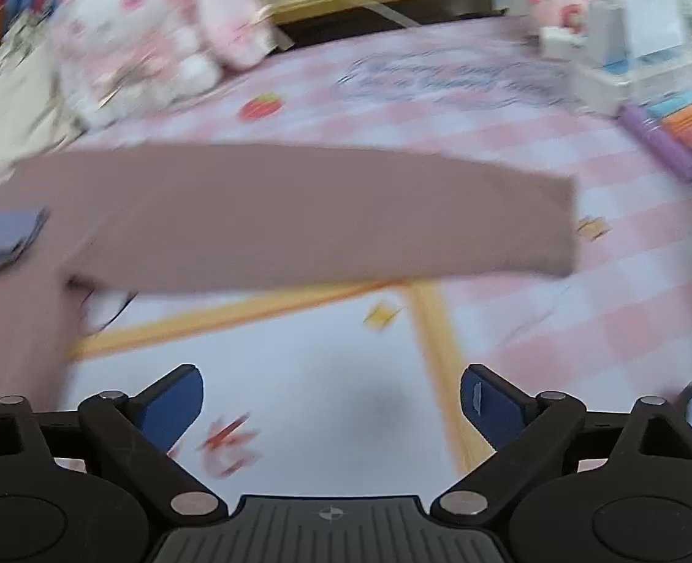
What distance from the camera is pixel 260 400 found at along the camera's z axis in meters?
0.197

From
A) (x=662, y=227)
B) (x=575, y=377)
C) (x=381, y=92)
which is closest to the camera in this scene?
(x=575, y=377)

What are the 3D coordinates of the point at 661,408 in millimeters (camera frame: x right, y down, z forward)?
(66, 27, 76)

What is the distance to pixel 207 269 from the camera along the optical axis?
249 millimetres

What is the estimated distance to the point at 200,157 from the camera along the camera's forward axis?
12.34 inches

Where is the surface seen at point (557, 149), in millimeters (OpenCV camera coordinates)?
(138, -84, 266)

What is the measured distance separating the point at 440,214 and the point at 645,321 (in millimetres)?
121

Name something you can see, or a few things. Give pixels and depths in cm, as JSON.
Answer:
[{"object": "pink-brown sleeve", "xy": [319, 215], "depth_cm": 25.7}]

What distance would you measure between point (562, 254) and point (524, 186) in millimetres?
52

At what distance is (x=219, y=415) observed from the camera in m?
0.195

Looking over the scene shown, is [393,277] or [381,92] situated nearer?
[393,277]

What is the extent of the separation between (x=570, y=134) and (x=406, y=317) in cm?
18.2

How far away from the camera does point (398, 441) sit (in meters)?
0.176

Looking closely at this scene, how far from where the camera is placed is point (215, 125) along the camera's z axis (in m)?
0.356

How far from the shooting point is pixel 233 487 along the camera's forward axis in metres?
0.172

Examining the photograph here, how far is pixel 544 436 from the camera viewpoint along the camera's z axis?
7.5cm

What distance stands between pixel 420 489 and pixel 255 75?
38.4cm

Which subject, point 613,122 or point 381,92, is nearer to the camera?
point 613,122
